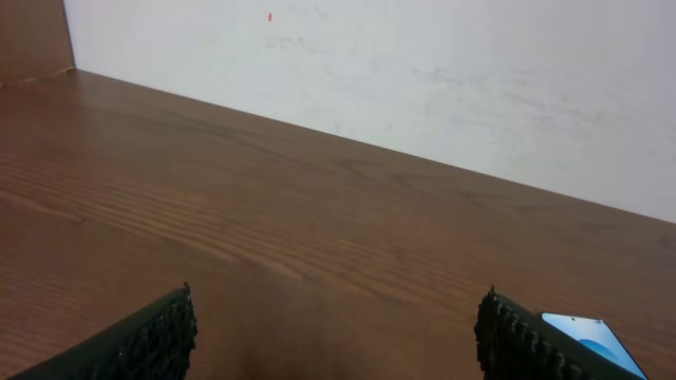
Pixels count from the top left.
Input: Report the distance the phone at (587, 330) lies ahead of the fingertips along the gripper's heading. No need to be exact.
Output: ~17cm
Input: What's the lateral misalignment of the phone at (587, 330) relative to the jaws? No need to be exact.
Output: right: 24cm
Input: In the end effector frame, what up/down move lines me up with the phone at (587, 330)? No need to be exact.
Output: down: 19cm
